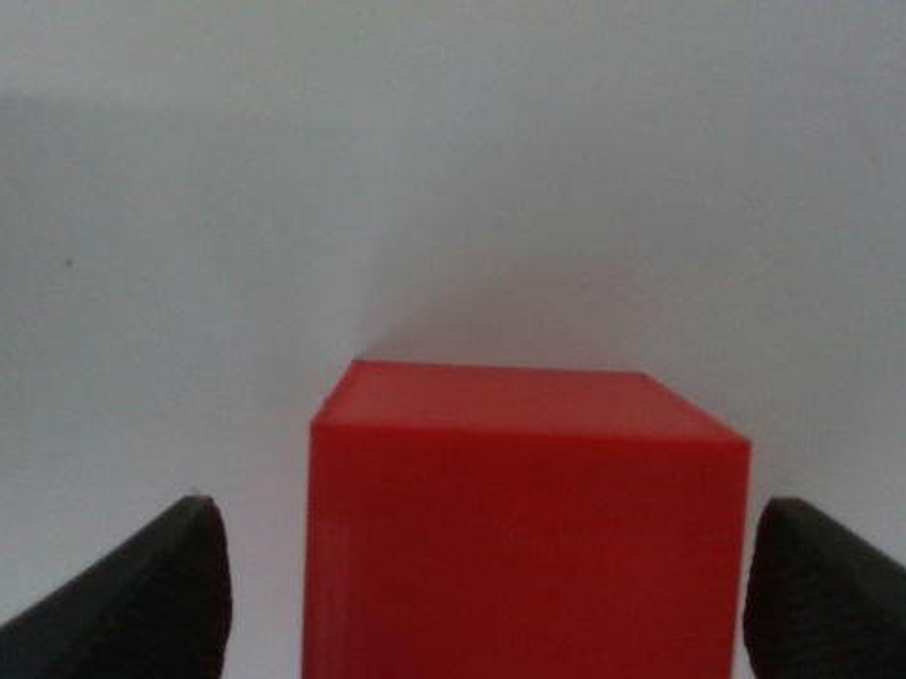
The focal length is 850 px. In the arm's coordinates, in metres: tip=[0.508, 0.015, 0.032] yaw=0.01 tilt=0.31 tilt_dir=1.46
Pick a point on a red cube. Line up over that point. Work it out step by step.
Red cube: at (521, 519)
Spot straight below the gripper: (481, 573)
Gap right in the picture: about 0.002 m
Gap up in the picture: about 0.015 m
Picture right, in the arm's axes = (cos(yaw), sin(yaw)) = (cos(0.01), sin(0.01)) = (1.000, 0.010)
Picture up, in the arm's axes = (-sin(yaw), cos(yaw)) = (-0.010, 1.000)
Move = gap right * picture right + gap up * picture up = 0.002 * (1.000, 0.010) + 0.015 * (-0.010, 1.000) = (0.002, 0.015) m
Goal = tip + move = (0.508, 0.015) + (0.002, 0.015) = (0.510, 0.030) m
Length of the move = sqrt(0.002^2 + 0.015^2) = 0.015 m
Already lined up (within 0.02 m)? 0.015 < 0.02, so yes
